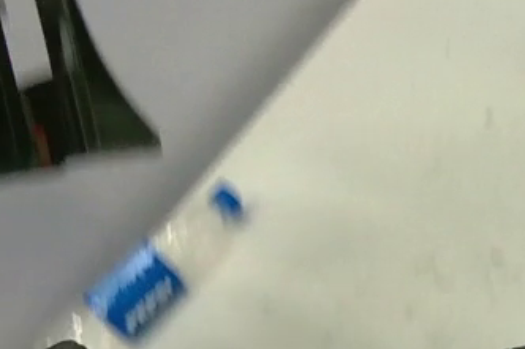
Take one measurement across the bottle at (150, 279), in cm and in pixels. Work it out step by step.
True size ≈ 6.2 cm
Opposite edges: (127, 257), (176, 304)
Apparent size = √((176 - 127)² + (304 - 257)²) = 68 px
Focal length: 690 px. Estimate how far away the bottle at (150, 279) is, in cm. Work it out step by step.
Depth = focal length × true size / apparent size = 690 × 6.2 / 68 = 62.9 cm
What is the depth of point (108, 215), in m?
0.754
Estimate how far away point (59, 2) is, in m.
0.359
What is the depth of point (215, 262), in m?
0.651
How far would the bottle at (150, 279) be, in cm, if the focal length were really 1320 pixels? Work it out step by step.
Depth = focal length × true size / apparent size = 1320 × 6.2 / 68 = 120.4 cm
